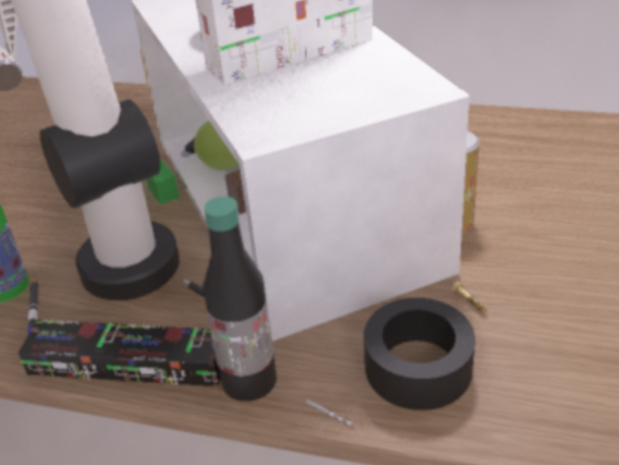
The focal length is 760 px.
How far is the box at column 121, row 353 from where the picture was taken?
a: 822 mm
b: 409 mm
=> a: 822 mm
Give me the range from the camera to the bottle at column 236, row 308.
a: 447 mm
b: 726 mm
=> b: 726 mm
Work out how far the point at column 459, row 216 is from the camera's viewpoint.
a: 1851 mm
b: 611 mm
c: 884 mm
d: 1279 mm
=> c: 884 mm
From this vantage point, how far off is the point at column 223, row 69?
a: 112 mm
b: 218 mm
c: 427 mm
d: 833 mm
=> d: 833 mm
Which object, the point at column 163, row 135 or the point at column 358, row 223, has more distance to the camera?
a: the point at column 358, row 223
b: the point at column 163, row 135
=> b: the point at column 163, row 135
